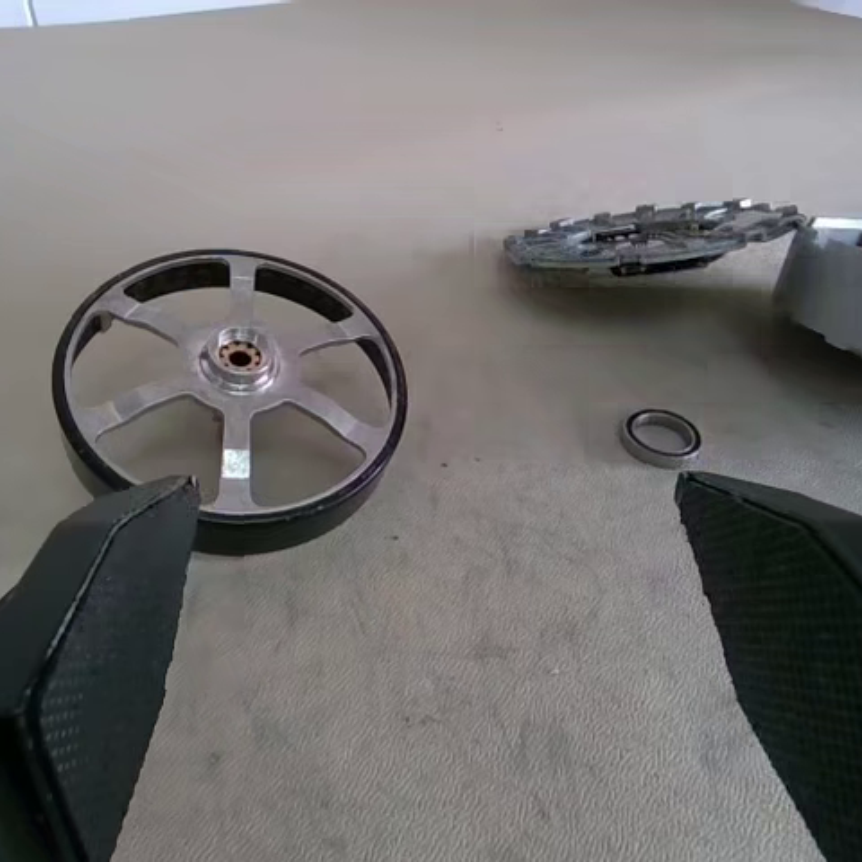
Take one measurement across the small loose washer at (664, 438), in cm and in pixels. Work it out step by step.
Physical size: about 2.0 cm
Edges: (620, 424), (698, 450)
Size in the image = sqrt((698 - 620)^2 + (450 - 424)^2) = 82 px
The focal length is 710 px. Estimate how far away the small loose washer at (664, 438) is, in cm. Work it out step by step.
Depth = focal length * physical size / size in the image = 710 * 2.0 / 82 = 17.3 cm
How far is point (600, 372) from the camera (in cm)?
20.4
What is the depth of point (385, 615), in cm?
14.2
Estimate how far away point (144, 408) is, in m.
0.146
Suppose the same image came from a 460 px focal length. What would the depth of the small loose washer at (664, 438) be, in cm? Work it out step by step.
Depth = focal length * physical size / size in the image = 460 * 2.0 / 82 = 11.2 cm
